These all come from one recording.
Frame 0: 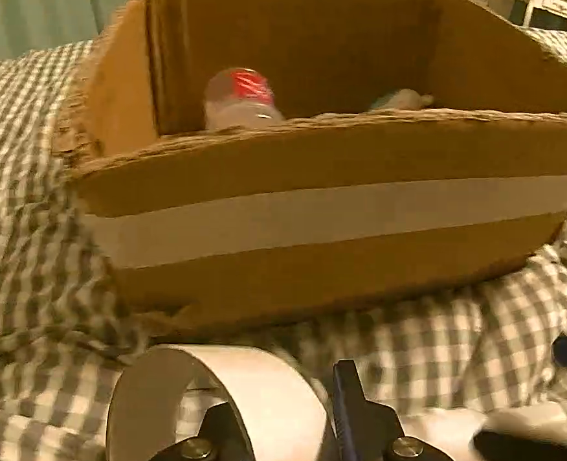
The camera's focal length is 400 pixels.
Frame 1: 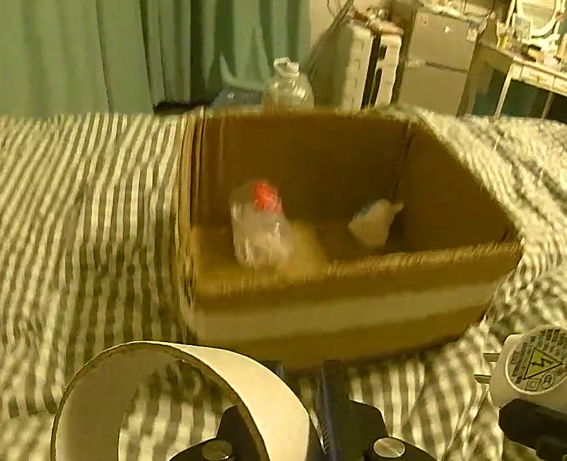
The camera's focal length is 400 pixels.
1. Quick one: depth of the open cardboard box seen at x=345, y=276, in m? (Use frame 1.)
0.256 m
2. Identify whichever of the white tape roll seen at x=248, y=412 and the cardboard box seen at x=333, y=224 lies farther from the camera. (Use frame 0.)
The cardboard box
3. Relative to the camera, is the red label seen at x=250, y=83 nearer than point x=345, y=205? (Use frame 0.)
No
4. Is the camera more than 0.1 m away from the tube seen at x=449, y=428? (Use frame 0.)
Yes
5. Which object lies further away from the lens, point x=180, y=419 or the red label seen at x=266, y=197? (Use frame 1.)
The red label seen at x=266, y=197
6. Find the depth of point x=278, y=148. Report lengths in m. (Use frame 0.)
0.130 m
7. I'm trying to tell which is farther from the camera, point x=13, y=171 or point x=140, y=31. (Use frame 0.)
Point x=13, y=171
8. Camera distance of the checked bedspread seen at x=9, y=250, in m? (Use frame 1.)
0.400 m
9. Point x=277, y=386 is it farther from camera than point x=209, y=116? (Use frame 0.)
No
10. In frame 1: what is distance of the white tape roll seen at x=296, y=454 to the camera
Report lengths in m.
0.085 m
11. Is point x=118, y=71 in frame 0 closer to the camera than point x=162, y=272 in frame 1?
Yes
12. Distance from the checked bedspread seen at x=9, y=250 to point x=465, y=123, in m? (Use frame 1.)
0.847 m
